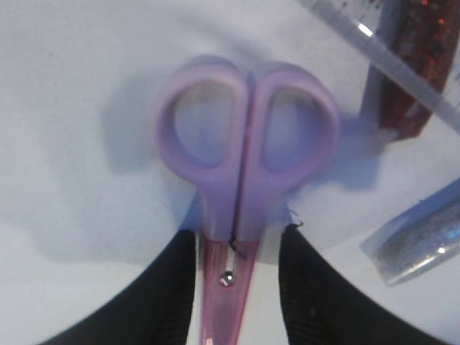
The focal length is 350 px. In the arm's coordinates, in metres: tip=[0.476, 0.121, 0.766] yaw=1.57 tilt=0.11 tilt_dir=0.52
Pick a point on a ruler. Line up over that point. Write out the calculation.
Ruler: at (355, 19)
Spot straight below the gripper: (237, 253)
Error right in the picture ≈ 0.024 m
Error up in the picture ≈ 0.075 m
Picture right, in the arm's axes = (cos(yaw), sin(yaw)) = (cos(1.57), sin(1.57)) = (0.001, 1.000)
Picture up, in the arm's axes = (-sin(yaw), cos(yaw)) = (-1.000, 0.001)
Move = error right × picture right + error up × picture up = 0.024 × (0.001, 1.000) + 0.075 × (-1.000, 0.001) = (-0.075, 0.024) m
Goal = tip + move = (0.476, 0.121) + (-0.075, 0.024) = (0.401, 0.145) m
Length of the move = √((-0.075)² + 0.024²) = 0.079 m
Lined up to begin with (within 0.02 m)? 0.079 ≥ 0.02, so no
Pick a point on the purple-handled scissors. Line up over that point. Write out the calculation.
Purple-handled scissors: at (238, 190)
Spot straight below the gripper: (237, 253)
Error right in the picture ≈ 0.000 m
Error up in the picture ≈ 0.026 m
Picture right, in the arm's axes = (cos(yaw), sin(yaw)) = (cos(1.57), sin(1.57)) = (0.001, 1.000)
Picture up, in the arm's axes = (-sin(yaw), cos(yaw)) = (-1.000, 0.001)
Move = error right × picture right + error up × picture up = 0.000 × (0.001, 1.000) + 0.026 × (-1.000, 0.001) = (-0.026, 0.000) m
Goal = tip + move = (0.476, 0.121) + (-0.026, 0.000) = (0.450, 0.121) m
Length of the move = √((-0.026)² + 0.000²) = 0.026 m
Lined up to begin with (within 0.02 m)? 0.026 ≥ 0.02, so no
